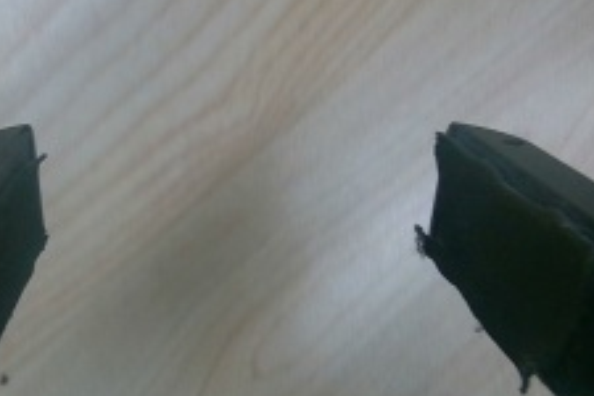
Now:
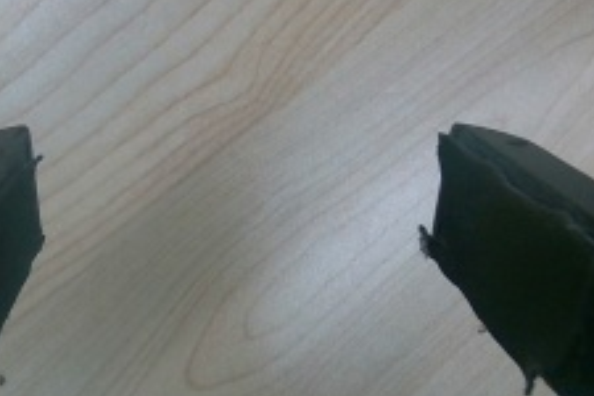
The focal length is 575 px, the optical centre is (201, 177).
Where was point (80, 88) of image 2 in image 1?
[74, 123]
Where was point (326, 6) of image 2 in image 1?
[328, 23]
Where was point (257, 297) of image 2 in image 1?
[266, 334]
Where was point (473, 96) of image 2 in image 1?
[493, 111]
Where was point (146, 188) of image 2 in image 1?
[146, 224]
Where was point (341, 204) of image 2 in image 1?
[353, 233]
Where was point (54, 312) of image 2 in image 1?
[55, 356]
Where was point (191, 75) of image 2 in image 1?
[188, 104]
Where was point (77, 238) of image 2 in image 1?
[77, 279]
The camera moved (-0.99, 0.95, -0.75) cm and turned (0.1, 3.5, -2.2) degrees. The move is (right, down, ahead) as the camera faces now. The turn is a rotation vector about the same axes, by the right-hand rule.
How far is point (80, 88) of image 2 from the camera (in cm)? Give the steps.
Same point in image 1: (74, 123)
Lens distortion: small
With the camera's turn undone = (74, 123) rotated by (-0.1, -3.5, 2.2) degrees = (39, 118)
Parallax in x = 39 - 80 = -41 px
Pixels from centre = 39 - 201 = -162 px
Depth = (focal length * move right - pixels from centre * move ahead) / parallax = (575 * (-0.99) - (-162) * (-0.75)) / (-41) = (-569.25 - 121.5) / (-41) = -690.75 / (-41) = 16.8 cm
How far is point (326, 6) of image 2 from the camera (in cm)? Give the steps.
Same point in image 1: (328, 23)
Lens distortion: small
With the camera's turn undone = (328, 23) rotated by (-0.1, -3.5, 2.2) degrees = (297, 30)
Parallax in x = 297 - 326 = -29 px
Pixels from centre = 297 - 201 = 96 px
Depth = (focal length * move right - pixels from centre * move ahead) / parallax = (575 * (-0.99) - 96 * (-0.75)) / (-29) = (-569.25 - (-72)) / (-29) = -497.25 / (-29) = 17.1 cm
